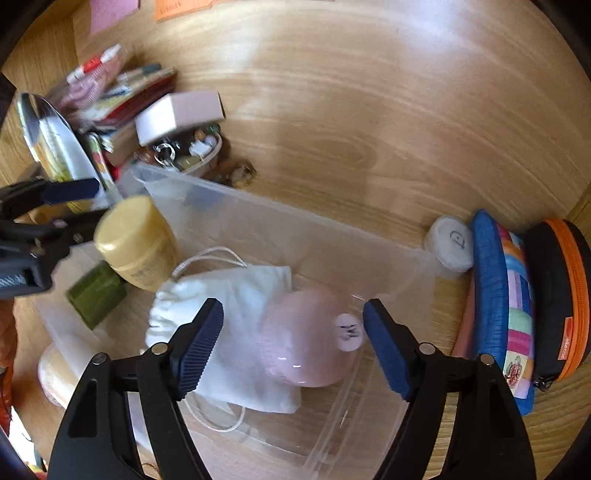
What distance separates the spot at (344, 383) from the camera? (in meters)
0.145 meters

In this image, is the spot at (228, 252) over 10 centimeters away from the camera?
Yes

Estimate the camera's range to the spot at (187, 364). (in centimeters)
6.7 centimeters

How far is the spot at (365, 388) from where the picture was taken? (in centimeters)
14.2 centimeters

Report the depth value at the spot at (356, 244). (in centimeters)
13.5 centimeters

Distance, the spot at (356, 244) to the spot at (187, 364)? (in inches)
4.4 inches

